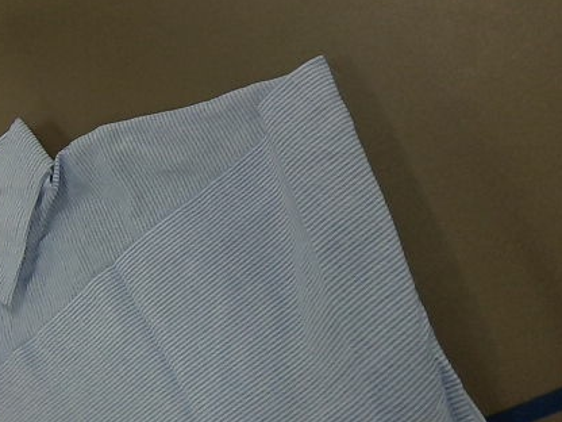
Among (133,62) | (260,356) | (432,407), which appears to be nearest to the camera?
(432,407)

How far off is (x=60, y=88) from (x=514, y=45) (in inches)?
10.99

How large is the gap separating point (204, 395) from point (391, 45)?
0.223 m

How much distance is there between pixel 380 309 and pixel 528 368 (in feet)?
0.253

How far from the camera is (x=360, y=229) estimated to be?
32.5 centimetres

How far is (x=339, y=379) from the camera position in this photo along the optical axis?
32.3 cm

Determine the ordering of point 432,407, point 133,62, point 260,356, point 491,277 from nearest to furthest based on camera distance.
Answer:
point 432,407 < point 491,277 < point 260,356 < point 133,62

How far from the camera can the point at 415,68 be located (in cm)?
34.9

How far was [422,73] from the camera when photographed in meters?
0.348

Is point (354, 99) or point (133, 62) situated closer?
point (354, 99)

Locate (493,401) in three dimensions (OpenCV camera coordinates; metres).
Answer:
(0.105, 0.094, 0.317)

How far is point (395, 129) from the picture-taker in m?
0.348

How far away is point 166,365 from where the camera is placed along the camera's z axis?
14.31 inches

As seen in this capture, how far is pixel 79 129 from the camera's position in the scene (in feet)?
1.337

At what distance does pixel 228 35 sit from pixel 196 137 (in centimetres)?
6.5

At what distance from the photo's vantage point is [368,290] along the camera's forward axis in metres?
0.318

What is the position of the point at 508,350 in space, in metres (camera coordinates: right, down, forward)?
(0.112, 0.069, 0.318)

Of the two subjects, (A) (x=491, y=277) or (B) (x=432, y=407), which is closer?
(B) (x=432, y=407)

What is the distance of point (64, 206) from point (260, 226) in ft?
0.452

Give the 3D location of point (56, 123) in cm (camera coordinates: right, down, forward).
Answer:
(-15.2, -5.9, 41.3)

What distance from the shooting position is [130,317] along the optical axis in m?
0.375

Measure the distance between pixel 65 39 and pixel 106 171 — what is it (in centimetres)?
10.1
